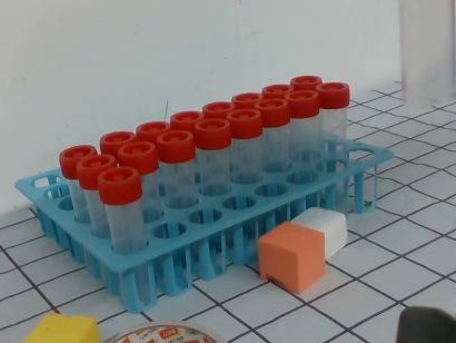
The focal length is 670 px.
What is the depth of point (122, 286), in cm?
49.0
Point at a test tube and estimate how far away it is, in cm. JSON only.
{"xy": [214, 137], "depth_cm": 52.4}
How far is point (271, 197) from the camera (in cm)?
53.2
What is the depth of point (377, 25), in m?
0.91
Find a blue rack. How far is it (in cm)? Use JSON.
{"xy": [194, 242], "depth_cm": 50.4}
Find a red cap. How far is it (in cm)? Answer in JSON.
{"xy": [119, 182], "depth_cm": 44.9}
